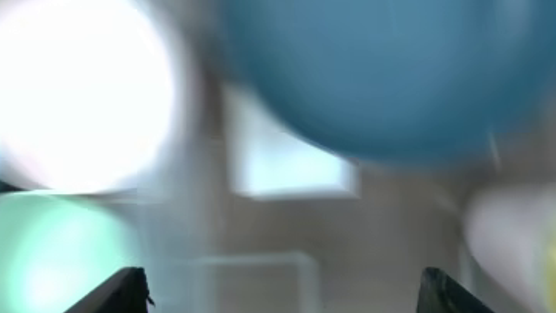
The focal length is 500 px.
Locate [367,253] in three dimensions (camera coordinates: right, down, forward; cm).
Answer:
(6.0, 6.4, 34.0)

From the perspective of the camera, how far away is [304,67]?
0.301 metres

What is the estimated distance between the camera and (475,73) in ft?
0.990

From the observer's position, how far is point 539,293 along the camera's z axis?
241 mm

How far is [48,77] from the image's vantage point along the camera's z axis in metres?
0.326

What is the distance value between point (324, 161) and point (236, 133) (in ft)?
0.200

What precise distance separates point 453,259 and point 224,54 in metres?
0.207

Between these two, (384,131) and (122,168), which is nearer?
(384,131)

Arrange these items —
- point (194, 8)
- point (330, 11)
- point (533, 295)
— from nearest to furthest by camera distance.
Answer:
1. point (533, 295)
2. point (330, 11)
3. point (194, 8)

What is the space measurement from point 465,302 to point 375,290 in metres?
0.275

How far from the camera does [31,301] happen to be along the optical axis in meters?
0.339

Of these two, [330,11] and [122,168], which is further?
[122,168]

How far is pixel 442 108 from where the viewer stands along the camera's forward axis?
1.001ft

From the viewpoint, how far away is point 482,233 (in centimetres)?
31.9

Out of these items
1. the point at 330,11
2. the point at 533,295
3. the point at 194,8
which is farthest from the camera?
the point at 194,8

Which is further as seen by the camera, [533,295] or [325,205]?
[325,205]

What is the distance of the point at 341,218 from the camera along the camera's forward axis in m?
0.338

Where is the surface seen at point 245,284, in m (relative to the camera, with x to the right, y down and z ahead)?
(-0.021, 0.084, 0.341)

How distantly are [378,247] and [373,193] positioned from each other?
1.43 inches

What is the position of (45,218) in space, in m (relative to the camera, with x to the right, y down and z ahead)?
(-0.153, 0.040, 0.334)

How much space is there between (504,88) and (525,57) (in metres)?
0.022

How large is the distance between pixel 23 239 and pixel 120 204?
0.220 feet

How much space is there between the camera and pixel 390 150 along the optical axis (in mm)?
294
